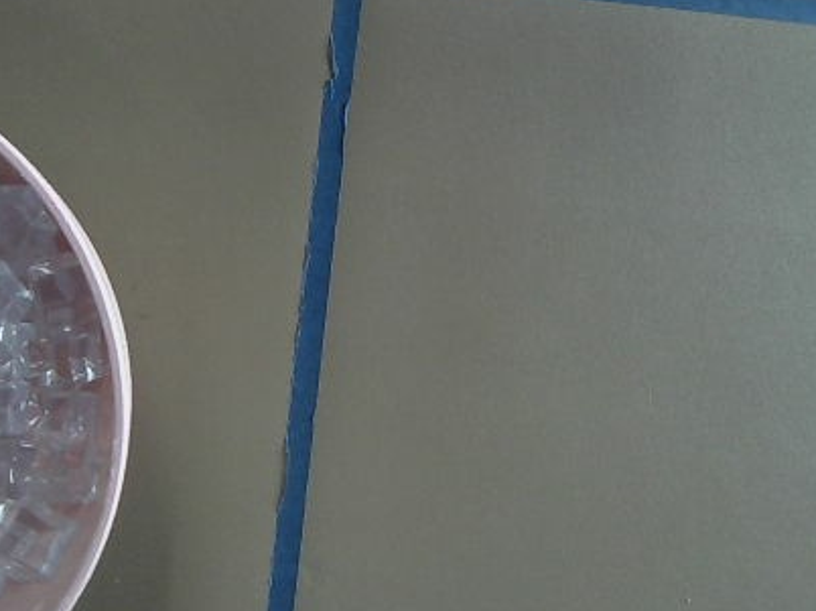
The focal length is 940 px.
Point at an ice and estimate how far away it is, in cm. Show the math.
Location: (23, 536)
Endpoints: (5, 569), (41, 503)
Size in pixels = √((41 - 5)² + (569 - 503)²) = 75 px
Actual size ≈ 2.5 cm
Depth = focal length · actual size / size in pixels = 940 · 2.5 / 75 = 31.3 cm
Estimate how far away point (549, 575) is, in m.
0.355
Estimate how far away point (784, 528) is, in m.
0.354
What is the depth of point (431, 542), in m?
0.355
